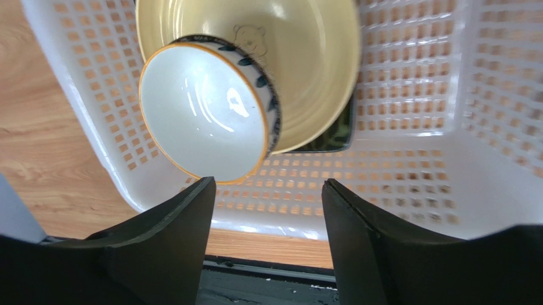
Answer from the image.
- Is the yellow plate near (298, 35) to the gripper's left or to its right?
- right
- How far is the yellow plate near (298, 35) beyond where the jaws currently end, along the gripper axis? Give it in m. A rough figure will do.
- roughly 0.16 m
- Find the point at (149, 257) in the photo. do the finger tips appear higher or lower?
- higher
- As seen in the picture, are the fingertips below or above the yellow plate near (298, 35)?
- below
